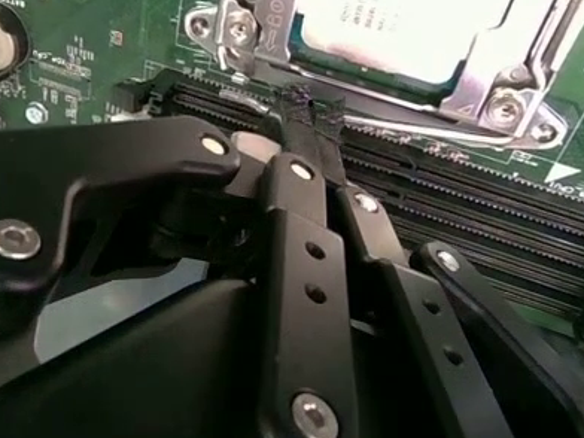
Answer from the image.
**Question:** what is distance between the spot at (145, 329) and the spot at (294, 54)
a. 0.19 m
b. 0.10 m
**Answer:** b. 0.10 m

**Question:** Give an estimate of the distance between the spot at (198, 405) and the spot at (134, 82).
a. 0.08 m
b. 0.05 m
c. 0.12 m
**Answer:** c. 0.12 m

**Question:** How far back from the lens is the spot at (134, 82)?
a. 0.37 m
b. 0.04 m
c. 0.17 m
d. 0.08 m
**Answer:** c. 0.17 m

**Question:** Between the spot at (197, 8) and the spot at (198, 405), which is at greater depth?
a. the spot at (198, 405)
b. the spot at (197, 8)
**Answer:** b. the spot at (197, 8)

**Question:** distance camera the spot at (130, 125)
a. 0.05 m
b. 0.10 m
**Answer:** b. 0.10 m

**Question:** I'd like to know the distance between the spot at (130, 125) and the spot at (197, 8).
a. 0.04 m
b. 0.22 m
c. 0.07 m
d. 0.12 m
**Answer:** c. 0.07 m

